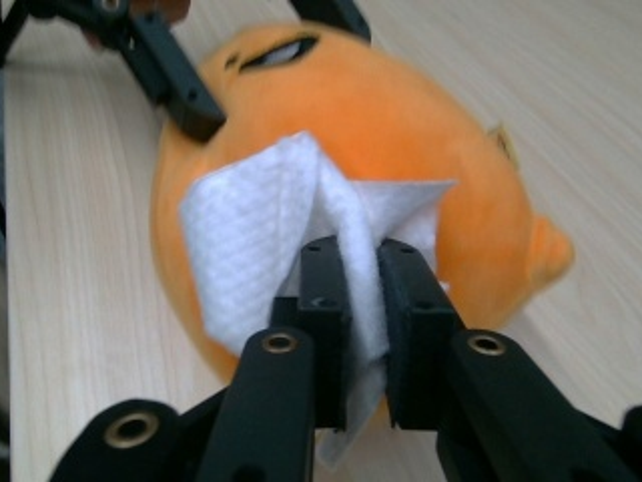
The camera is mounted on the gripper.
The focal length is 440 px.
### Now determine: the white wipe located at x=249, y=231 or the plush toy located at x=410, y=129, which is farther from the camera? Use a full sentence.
Measured from the camera, the farther of the white wipe located at x=249, y=231 and the plush toy located at x=410, y=129 is the plush toy.

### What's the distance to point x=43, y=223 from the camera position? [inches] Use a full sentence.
The distance between the lens and point x=43, y=223 is 8.2 in.

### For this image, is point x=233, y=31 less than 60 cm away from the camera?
Yes.

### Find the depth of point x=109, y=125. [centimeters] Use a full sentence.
From the viewpoint of this photo, point x=109, y=125 is 25.5 cm away.

